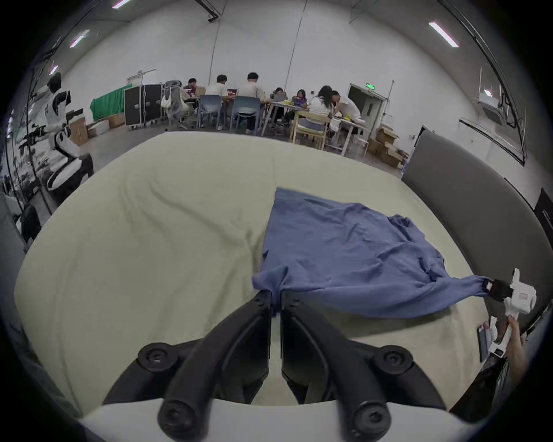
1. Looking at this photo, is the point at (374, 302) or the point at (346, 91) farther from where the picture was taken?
the point at (346, 91)
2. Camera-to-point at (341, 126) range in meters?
3.06 m
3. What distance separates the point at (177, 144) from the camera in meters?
0.76 m
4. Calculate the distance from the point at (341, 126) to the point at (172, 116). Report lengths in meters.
3.59 m
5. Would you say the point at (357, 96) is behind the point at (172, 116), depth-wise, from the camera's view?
yes
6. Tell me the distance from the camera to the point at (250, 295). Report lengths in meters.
0.26 m
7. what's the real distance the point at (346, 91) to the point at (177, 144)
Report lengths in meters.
5.80 m
